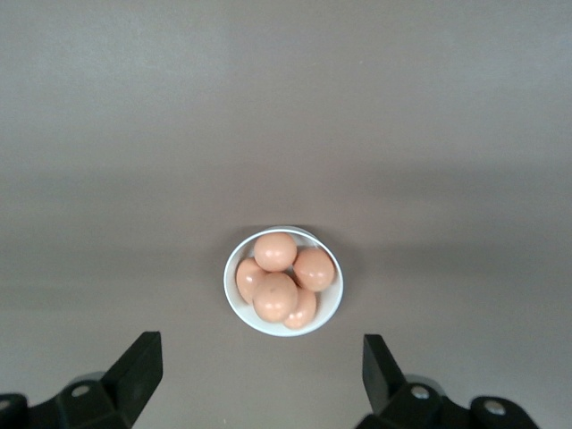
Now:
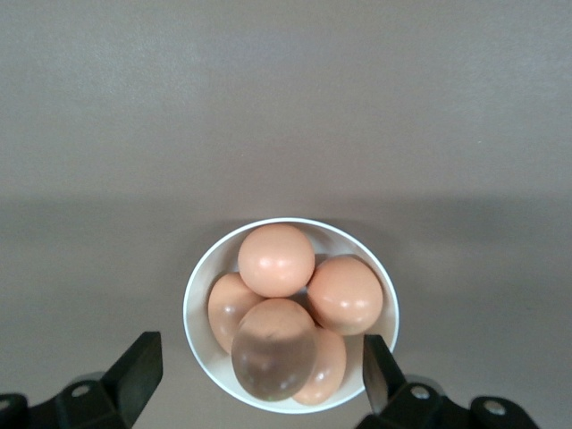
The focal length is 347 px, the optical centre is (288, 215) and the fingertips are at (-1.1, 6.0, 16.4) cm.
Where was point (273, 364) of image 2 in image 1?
[273, 308]
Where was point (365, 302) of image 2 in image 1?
[322, 273]
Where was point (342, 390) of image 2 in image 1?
[314, 321]
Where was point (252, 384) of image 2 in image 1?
[263, 315]
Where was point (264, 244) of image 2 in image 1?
[268, 243]
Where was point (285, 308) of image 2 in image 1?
[280, 278]
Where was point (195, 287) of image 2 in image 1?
[229, 267]
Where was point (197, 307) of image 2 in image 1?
[230, 278]
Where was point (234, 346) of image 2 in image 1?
[252, 299]
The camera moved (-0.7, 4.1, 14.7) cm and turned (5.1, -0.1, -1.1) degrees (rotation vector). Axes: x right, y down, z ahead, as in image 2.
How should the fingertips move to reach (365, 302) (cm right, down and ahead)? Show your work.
In image 1: (322, 273)
Lens distortion: small
Without the rotation = (322, 273) rotated by (-5.1, 0.1, 1.1) degrees = (322, 306)
Shift in x = 322 − 365 = -43 px
Pixels from centre = 322 − 288 = 34 px
Depth = (focal length × move right − pixels from centre × move ahead) / shift = (347 × (-0.7) − 34 × 14.7) / (-43) = (-242.9 − 499.8) / (-43) = -742.7 / (-43) = 17.3 cm
Right of the camera = (x − centre x) × depth / focal length = (365 − 288) × 17.3 / 347 = 3.8 cm
Down from the camera = (y − centre y) × depth / focal length = (302 − 215) × 17.3 / 347 = 4.3 cm
Offset = (right, down, depth) − fingertips = (3.8, 4.3, 17.3) − (-1.1, 6.0, 16.4) = (4.9, -1.7, 0.9) cm
Between the fingers? maybe
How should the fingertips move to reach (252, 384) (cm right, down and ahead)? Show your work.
In image 1: (263, 315)
Lens distortion: small
Without the rotation = (263, 315) rotated by (-5.1, 0.1, 1.1) degrees = (261, 349)
Shift in y = 349 − 384 = -35 px
Pixels from centre = 349 − 215 = 134 px
Depth = (focal length × move down − pixels from centre × move ahead) / shift = (347 × 4.1 − 134 × 14.7) / (-35) = (1422.7 − 1969.8) / (-35) = -547.1 / (-35) = 15.6 cm
Right of the camera = (x − centre x) × depth / focal length = (252 − 288) × 15.6 / 347 = -1.6 cm
Down from the camera = (y − centre y) × depth / focal length = (384 − 215) × 15.6 / 347 = 7.6 cm
Offset = (right, down, depth) − fingertips = (-1.6, 7.6, 15.6) − (-1.1, 6.0, 16.4) = (-0.5, 1.6, -0.8) cm
Between the fingers? maybe
